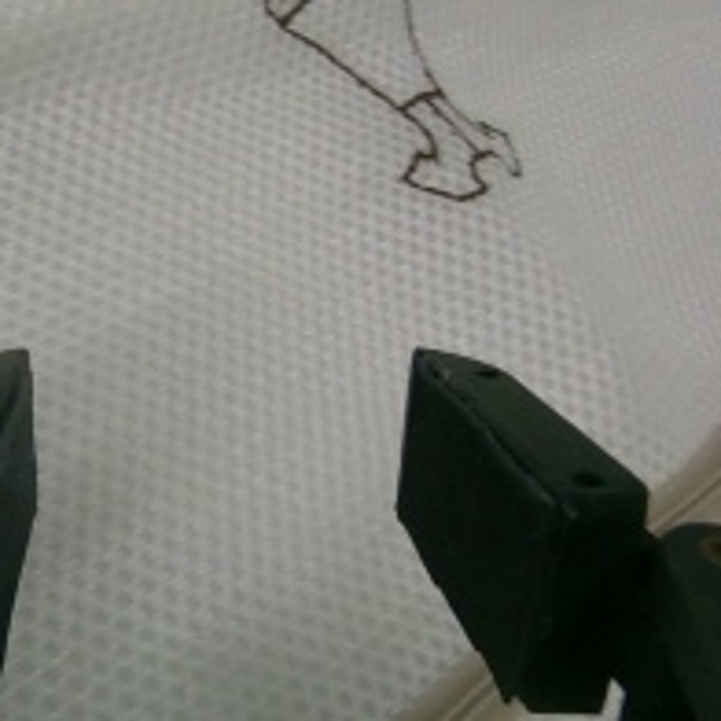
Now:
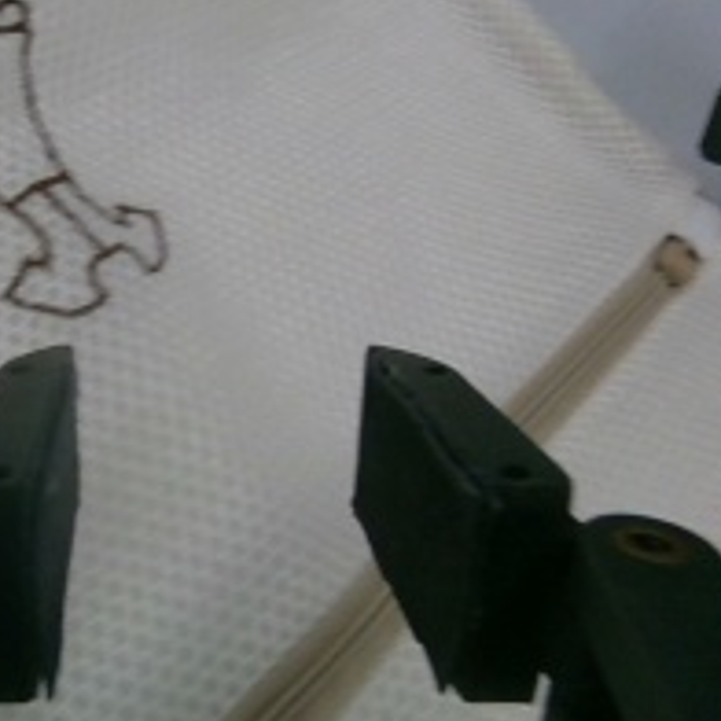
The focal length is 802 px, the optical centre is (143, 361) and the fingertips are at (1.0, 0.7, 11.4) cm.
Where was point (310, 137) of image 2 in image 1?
[633, 87]
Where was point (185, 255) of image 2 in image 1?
[537, 169]
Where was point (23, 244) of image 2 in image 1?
[415, 140]
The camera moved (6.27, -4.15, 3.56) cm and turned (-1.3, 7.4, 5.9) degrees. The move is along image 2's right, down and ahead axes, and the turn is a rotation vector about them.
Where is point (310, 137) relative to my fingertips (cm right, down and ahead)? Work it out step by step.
Same point in image 1: (633, 87)
Lens distortion: small
Corrected for the turn = (633, 87) rotated by (1.3, -7.4, -5.9) degrees = (475, 44)
Parallax in x = 475 - 310 = 165 px
Pixels from centre = 475 - 143 = 332 px
Depth = (focal length · move right - pixels from centre · move ahead) / parallax = (802 · 6.27 - 332 · 3.56) / 165 = (5028.54 - 1181.92) / 165 = 3846.62 / 165 = 23.3 cm
Right of the camera = (x - centre x) · depth / focal length = (310 - 143) · 23.3 / 802 = 4.9 cm
Down from the camera = (y - centre y) · depth / focal length = (137 - 361) · 23.3 / 802 = -6.5 cm
Offset = (right, down, depth) - fingertips = (4.9, -6.5, 23.3) - (1.0, 0.7, 11.4) = (3.9, -7.2, 11.9) cm
Between the fingers? no
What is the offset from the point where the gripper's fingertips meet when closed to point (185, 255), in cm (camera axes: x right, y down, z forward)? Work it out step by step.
Same point in image 1: (537, 169)
Lens distortion: small
Corrected for the turn = (537, 169) rotated by (1.3, -7.4, -5.9) degrees = (396, 127)
Parallax in x = 396 - 185 = 211 px
Pixels from centre = 396 - 143 = 253 px
Depth = (focal length · move right - pixels from centre · move ahead) / parallax = (802 · 6.27 - 253 · 3.56) / 211 = (5028.54 - 900.68) / 211 = 4127.86 / 211 = 19.6 cm
Right of the camera = (x - centre x) · depth / focal length = (185 - 143) · 19.6 / 802 = 1.0 cm
Down from the camera = (y - centre y) · depth / focal length = (255 - 361) · 19.6 / 802 = -2.6 cm
Offset = (right, down, depth) - fingertips = (1.0, -2.6, 19.6) - (1.0, 0.7, 11.4) = (0.0, -3.3, 8.2) cm
Between the fingers? no
